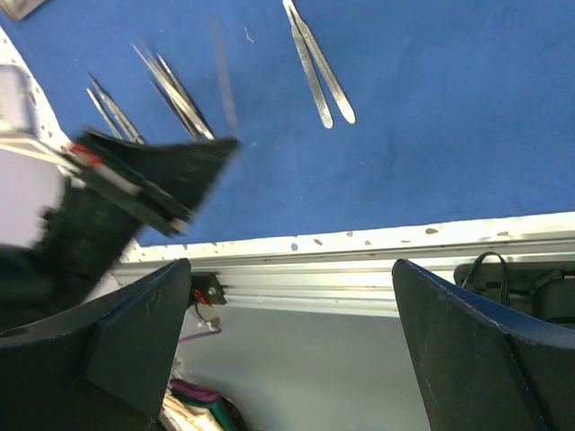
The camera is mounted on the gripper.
finger-to-tweezers at <304, 40> gap	0.262 m
